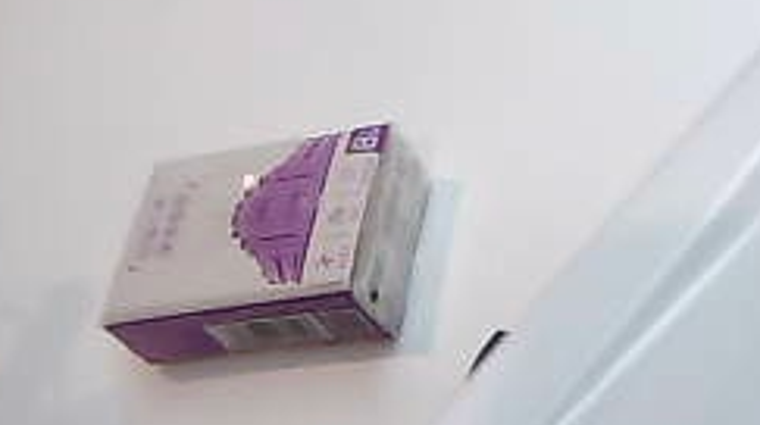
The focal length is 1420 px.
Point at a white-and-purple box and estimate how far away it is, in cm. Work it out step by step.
Pixel: (261, 245)
Edges: (122, 260), (420, 226)
Apparent size = sqrt((420 - 122)^2 + (260 - 226)^2) = 300 px
Real size: about 7.8 cm
Depth = focal length * real size / apparent size = 1420 * 7.8 / 300 = 36.9 cm
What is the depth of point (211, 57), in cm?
46.8
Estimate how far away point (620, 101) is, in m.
0.377
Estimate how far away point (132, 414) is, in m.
0.376
